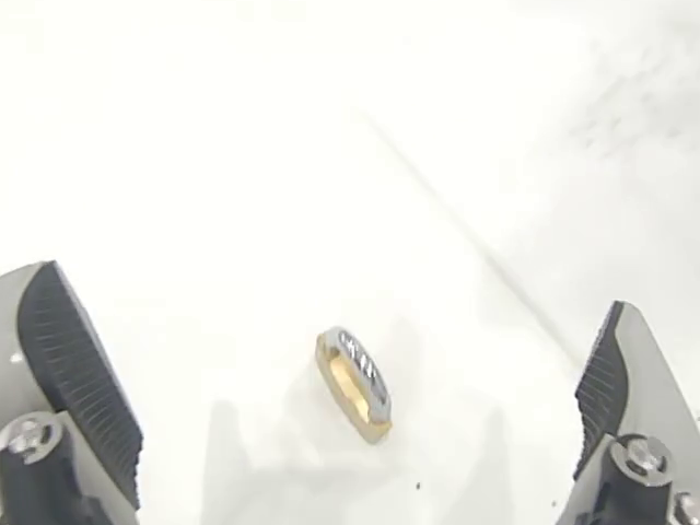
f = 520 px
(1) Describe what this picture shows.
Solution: A small silver and gold-coloured object sits on a white surface between two gray and black gripper fingers.
(2) What's the depth of the thing at column 354, row 382 in this frame? In centimetres, please.
Solution: It's about 21.0 centimeters away.
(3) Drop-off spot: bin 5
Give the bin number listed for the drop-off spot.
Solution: The drop-off spot is bin 5.
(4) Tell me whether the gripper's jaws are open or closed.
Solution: The gripper's jaws are open.
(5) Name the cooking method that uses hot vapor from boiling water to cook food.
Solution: Steaming
(6) how long is the thing at column 354, row 382 actually, not in the image
In centimetres, please.
Solution: 5.1 centimeters end to end.
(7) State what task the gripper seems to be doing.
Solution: It seems to be getting ready to pick up a small metallic object.
